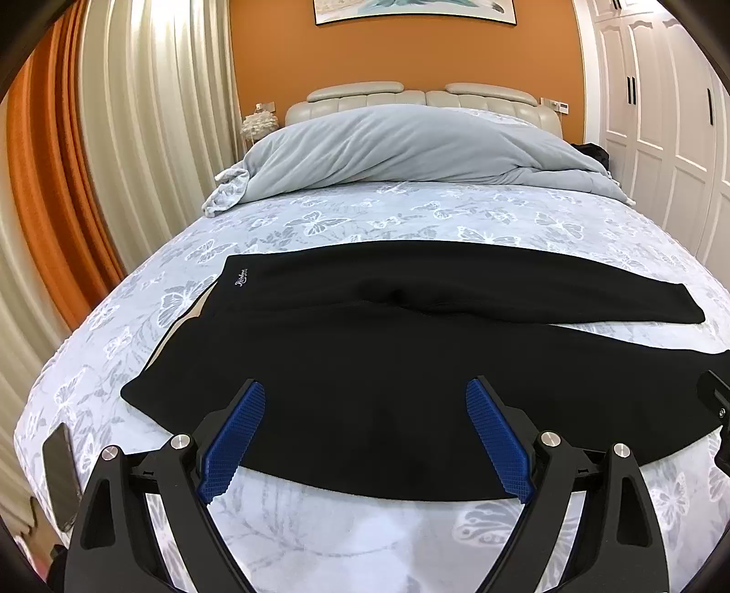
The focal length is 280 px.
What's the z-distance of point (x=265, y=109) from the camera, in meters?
1.727 m or so.
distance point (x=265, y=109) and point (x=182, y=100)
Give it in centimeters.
About 73.5 cm, straight-line.
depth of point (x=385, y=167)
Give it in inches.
33.5 in.
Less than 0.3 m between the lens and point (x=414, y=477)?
Yes
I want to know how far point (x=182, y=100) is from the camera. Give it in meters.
The camera is 1.142 m from point (x=182, y=100).
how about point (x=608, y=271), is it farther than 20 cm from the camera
Yes
